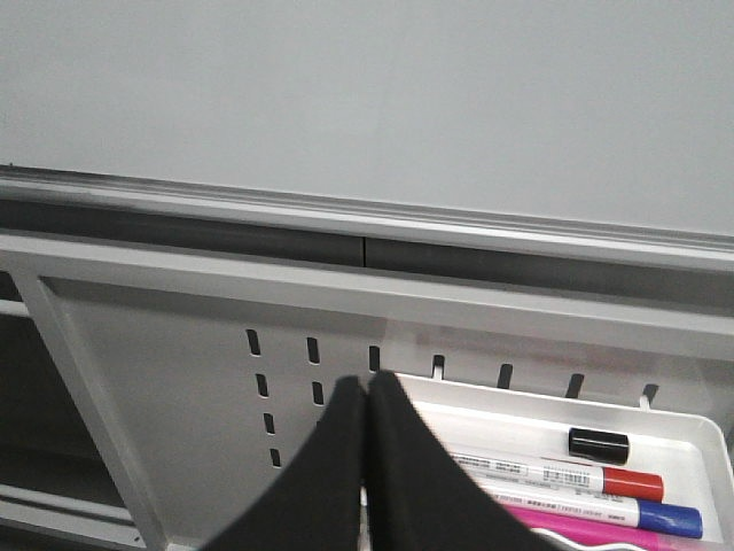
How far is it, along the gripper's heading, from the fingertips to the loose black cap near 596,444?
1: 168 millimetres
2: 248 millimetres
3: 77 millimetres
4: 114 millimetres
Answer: 1
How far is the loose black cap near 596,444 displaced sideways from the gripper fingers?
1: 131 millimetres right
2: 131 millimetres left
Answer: 1
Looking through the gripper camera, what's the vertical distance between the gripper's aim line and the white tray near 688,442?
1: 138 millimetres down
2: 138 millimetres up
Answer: 1
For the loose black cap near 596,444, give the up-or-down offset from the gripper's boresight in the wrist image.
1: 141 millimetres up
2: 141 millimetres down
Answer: 2
